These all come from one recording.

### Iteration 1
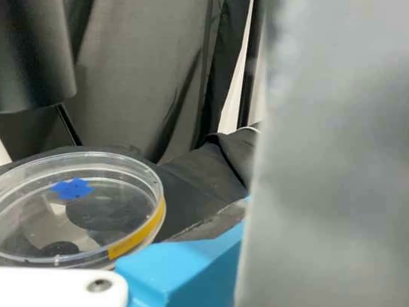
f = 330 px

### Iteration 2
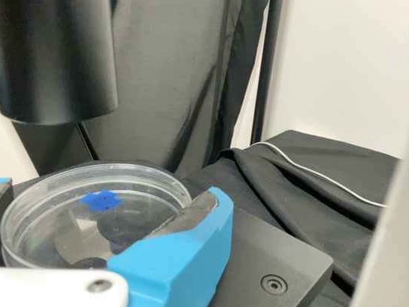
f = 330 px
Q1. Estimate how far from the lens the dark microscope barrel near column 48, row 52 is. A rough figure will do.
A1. 0.11 meters.

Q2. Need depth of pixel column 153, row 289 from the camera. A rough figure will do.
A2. 0.07 meters.

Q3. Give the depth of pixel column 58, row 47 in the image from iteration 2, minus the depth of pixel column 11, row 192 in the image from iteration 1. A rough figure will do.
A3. -0.09 meters.

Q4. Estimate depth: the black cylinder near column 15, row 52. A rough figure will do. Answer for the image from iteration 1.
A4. 0.12 meters.

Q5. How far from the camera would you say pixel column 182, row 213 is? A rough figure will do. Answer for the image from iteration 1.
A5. 0.20 meters.

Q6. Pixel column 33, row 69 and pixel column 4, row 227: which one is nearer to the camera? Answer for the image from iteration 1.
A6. Pixel column 33, row 69.

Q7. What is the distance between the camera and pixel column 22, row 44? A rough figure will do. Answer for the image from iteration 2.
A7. 0.10 meters.

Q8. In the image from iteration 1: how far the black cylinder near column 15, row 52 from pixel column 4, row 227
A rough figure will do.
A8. 0.10 meters.

